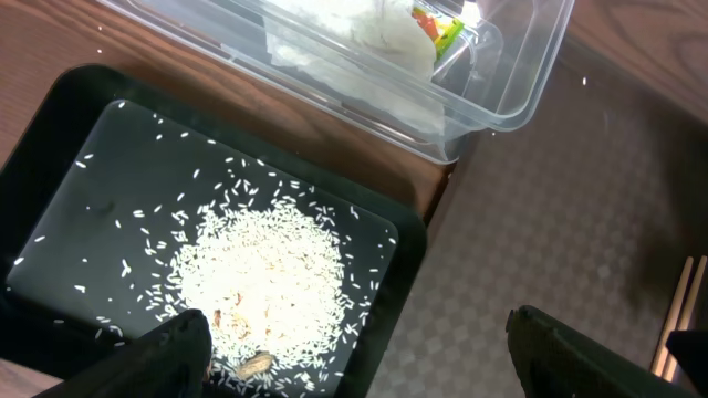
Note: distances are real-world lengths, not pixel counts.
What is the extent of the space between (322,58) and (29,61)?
0.222 m

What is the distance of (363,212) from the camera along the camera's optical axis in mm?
296

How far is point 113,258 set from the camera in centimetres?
26.0

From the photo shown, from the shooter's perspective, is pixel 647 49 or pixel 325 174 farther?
pixel 647 49

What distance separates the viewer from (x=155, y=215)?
0.268m

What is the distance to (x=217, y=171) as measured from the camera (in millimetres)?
279

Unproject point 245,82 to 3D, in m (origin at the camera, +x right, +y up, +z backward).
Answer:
(-0.090, 0.095, -0.289)

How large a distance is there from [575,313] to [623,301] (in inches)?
2.05

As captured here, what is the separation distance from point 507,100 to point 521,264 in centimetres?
15.8

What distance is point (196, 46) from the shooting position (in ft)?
0.928

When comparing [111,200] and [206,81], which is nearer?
[111,200]

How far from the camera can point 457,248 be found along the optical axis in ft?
1.005

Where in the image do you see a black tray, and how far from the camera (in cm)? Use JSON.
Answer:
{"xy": [76, 122], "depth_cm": 25.3}

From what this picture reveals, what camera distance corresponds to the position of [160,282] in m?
0.264

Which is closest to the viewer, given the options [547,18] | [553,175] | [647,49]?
[547,18]

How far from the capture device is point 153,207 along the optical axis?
0.268m

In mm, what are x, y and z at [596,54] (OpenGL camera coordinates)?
(229, 139, -339)

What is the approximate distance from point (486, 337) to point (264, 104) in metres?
0.269
